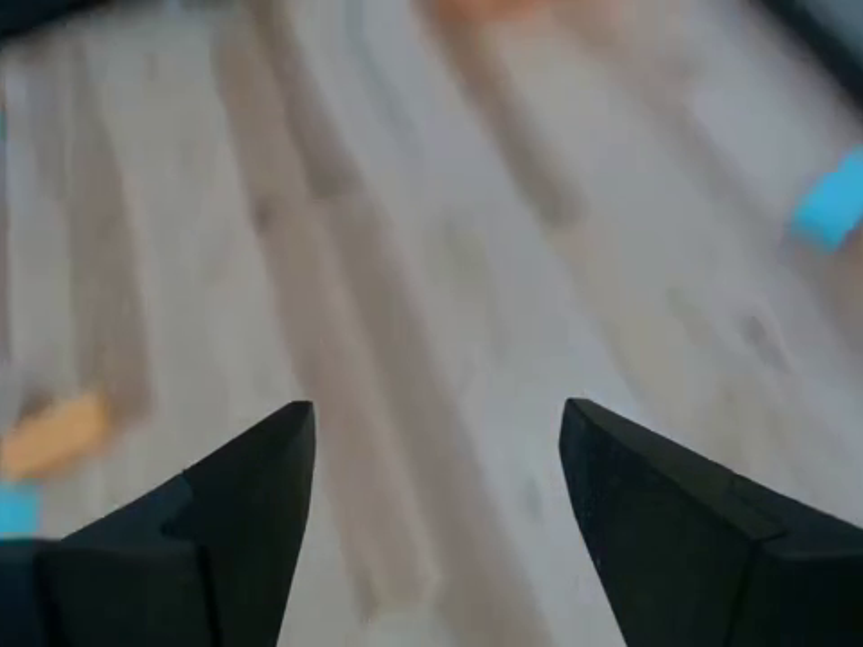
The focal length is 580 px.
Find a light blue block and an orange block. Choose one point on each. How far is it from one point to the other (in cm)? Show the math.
Light blue block: at (854, 187), depth ≈ 34.1 cm
Orange block: at (60, 434), depth ≈ 33.8 cm
Gap in the image plane ≈ 49.0 cm
Depth gap = 34.1 − 33.8 = 0.3 cm
Total distance = √(gap in the image plane² + depth gap²) = √(49.0² + 0.3²) = 49.0 cm
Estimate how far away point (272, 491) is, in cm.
7.9
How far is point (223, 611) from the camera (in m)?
0.064
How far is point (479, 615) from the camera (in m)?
0.284
